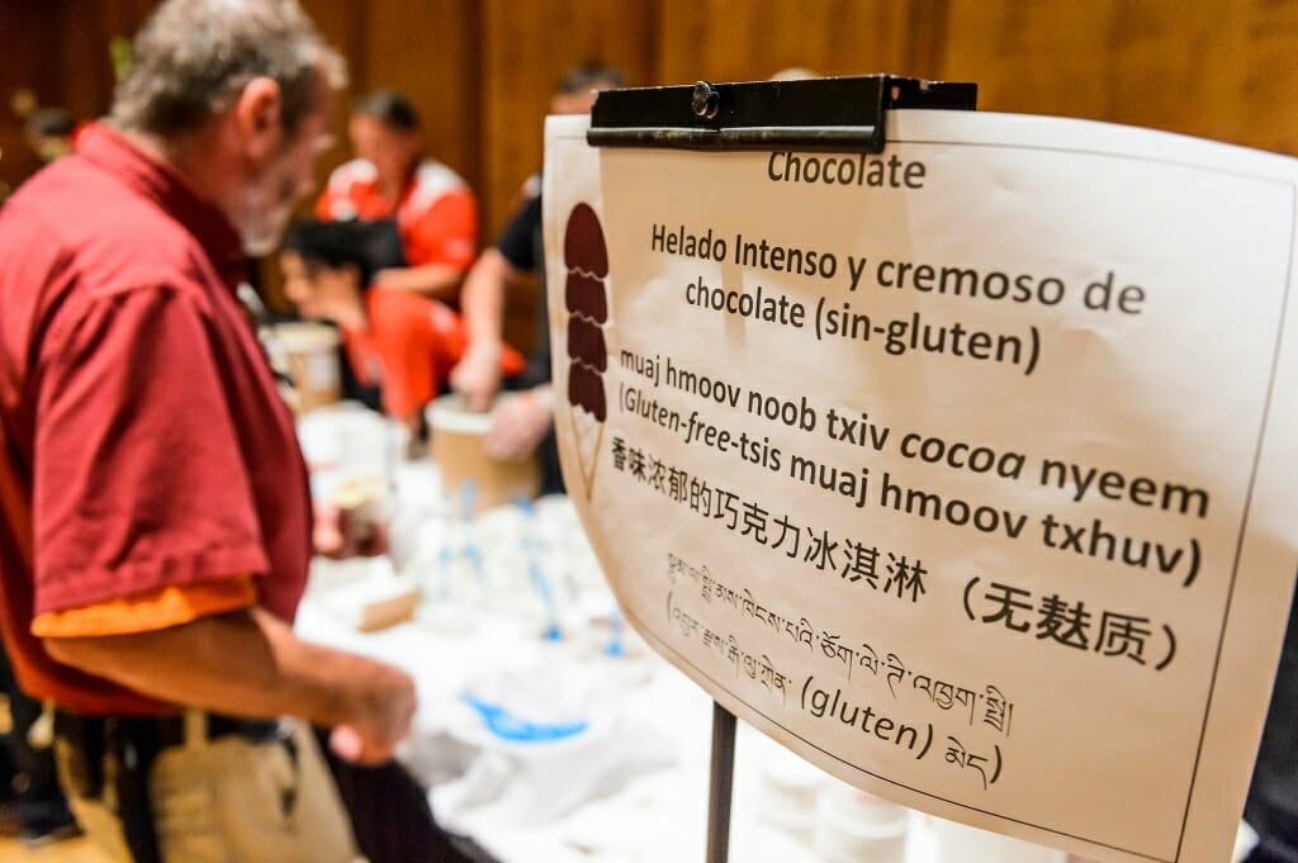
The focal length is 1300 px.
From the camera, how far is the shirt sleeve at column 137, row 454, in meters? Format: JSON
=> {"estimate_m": 1.076}
